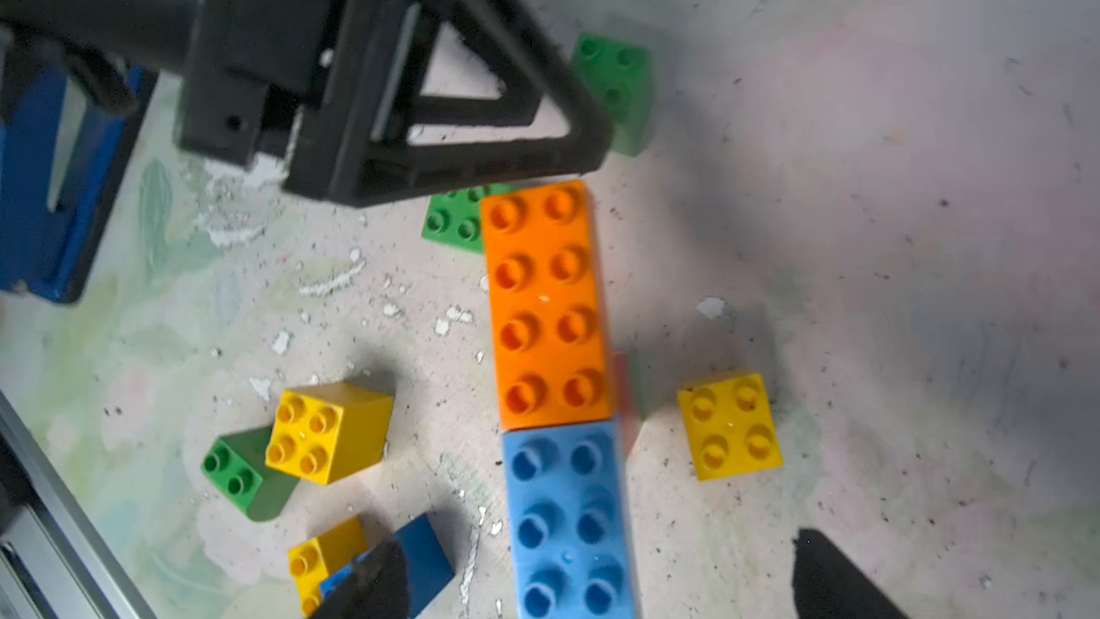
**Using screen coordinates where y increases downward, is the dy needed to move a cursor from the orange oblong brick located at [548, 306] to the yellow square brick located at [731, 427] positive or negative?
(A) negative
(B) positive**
B

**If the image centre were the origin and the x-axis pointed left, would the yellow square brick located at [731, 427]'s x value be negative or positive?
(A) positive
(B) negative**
B

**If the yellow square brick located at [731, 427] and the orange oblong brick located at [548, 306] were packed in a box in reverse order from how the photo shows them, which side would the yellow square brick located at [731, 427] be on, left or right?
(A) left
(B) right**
A

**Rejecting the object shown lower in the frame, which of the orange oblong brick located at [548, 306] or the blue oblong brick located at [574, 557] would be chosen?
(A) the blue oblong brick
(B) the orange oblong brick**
B

